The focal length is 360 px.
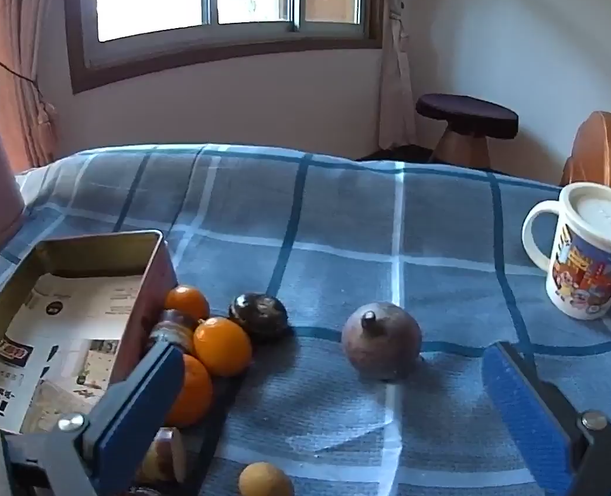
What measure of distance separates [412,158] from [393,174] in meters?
2.145

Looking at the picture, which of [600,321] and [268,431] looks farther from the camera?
[600,321]

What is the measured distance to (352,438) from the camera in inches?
7.26

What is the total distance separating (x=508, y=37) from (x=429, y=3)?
60.5 cm

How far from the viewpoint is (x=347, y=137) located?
7.120 feet

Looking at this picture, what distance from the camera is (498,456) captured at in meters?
0.164

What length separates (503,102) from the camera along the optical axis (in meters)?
1.965

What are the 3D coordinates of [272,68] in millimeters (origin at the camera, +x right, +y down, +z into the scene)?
(-166, -840, 1532)

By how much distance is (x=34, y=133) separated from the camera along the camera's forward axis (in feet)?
2.625

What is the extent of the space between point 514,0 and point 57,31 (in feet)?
7.899

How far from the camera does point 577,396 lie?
0.608 ft

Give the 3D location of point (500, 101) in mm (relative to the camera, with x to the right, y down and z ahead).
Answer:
(1280, -980, 1976)

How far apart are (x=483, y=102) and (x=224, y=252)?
83.79 inches

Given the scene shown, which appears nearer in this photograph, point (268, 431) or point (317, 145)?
point (268, 431)

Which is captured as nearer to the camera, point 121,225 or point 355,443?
point 355,443

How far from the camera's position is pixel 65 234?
1.200ft

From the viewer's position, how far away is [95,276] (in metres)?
0.309
